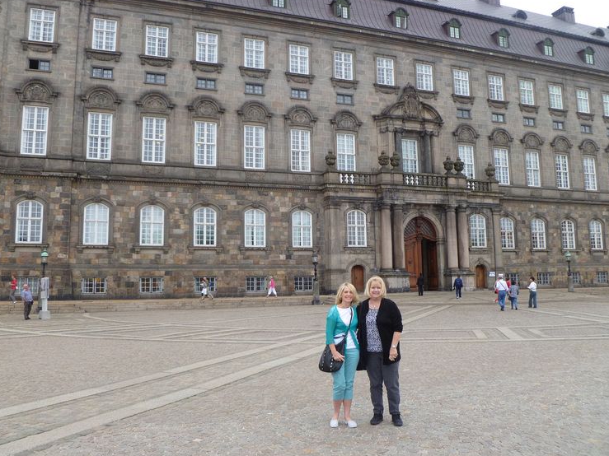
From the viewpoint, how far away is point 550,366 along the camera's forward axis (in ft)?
34.2

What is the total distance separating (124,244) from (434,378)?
84.2ft

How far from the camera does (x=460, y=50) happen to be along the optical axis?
4045 cm

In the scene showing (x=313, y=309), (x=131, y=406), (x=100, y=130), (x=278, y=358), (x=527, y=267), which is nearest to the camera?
(x=131, y=406)

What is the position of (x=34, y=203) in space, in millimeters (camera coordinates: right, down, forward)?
(-15676, -1413, 30146)

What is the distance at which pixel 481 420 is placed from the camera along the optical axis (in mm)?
6904

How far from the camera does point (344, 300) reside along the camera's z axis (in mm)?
6947

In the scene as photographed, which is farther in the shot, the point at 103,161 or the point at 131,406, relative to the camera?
the point at 103,161

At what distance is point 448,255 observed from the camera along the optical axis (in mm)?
36653

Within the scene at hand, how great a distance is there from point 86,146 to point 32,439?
2827 cm

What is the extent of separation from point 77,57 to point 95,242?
1155 centimetres

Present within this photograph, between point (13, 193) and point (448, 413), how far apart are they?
29619 mm

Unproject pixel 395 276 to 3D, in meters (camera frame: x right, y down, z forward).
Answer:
(6.08, 3.29, 34.62)

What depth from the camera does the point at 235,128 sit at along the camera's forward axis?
34392mm

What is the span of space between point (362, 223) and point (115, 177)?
16171 mm

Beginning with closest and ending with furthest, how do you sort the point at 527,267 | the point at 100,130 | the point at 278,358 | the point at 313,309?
the point at 278,358 → the point at 313,309 → the point at 100,130 → the point at 527,267

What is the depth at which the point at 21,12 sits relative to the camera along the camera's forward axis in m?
31.3

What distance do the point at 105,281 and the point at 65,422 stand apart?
82.6 feet

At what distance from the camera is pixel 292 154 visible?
117 ft

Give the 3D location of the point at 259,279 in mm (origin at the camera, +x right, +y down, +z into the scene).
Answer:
(-2906, 3365, 33859)

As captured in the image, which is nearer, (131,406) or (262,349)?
(131,406)

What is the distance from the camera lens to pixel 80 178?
102 feet
